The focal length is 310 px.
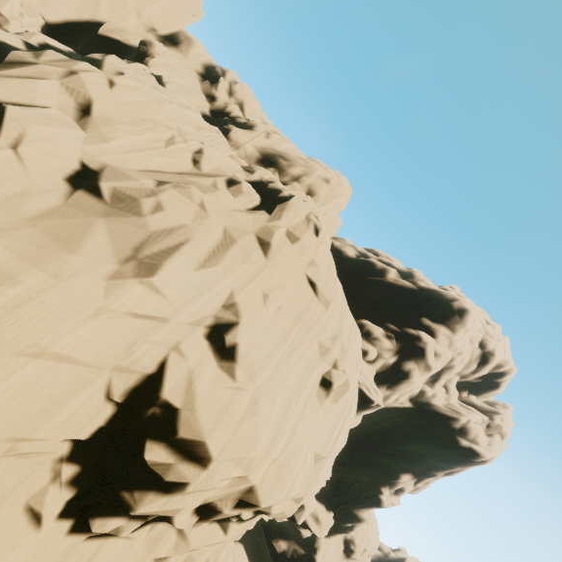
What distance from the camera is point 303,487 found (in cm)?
1204

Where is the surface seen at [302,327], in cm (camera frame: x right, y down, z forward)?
(83, 177, 1217)

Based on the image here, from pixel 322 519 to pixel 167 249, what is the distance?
38.8 m

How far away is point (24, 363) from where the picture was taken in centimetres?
641

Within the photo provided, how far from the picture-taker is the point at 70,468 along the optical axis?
7.97m

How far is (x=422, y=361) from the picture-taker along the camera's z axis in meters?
27.9

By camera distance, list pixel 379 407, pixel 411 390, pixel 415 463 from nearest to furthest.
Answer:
pixel 379 407, pixel 411 390, pixel 415 463

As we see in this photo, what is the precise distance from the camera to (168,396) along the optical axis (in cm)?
877

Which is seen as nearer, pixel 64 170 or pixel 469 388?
pixel 64 170

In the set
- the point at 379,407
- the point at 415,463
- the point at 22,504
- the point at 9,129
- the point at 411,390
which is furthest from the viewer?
the point at 415,463

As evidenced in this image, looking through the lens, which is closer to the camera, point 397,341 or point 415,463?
point 397,341

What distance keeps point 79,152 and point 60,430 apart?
25.7ft

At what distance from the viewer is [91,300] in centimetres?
673

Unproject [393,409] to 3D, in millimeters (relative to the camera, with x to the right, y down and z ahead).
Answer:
(11078, 12610, 31690)

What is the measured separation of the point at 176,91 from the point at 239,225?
10988 millimetres

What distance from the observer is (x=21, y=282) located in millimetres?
5801

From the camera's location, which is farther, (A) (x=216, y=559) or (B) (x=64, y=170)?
(A) (x=216, y=559)

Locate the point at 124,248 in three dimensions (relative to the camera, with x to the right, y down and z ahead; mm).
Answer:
(-3960, -839, 7716)

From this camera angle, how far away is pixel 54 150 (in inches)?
338

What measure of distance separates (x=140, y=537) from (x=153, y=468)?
2983mm

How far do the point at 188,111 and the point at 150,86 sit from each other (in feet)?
11.3

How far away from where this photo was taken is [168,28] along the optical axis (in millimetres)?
27838

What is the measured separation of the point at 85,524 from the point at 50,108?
1226cm
